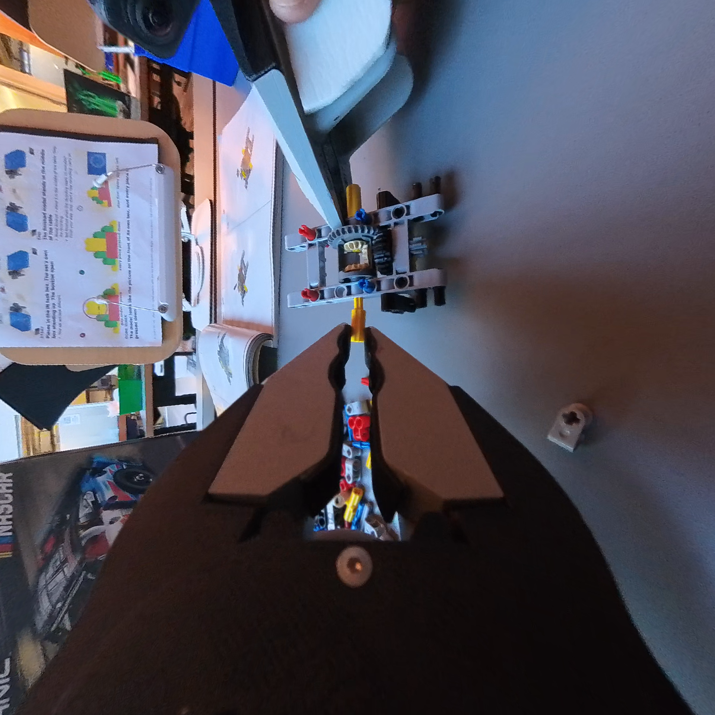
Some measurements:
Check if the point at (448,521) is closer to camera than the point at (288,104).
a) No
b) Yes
b
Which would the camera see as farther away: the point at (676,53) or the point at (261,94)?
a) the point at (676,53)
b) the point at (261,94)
b
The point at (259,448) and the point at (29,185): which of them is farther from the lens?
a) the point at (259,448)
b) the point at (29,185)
b
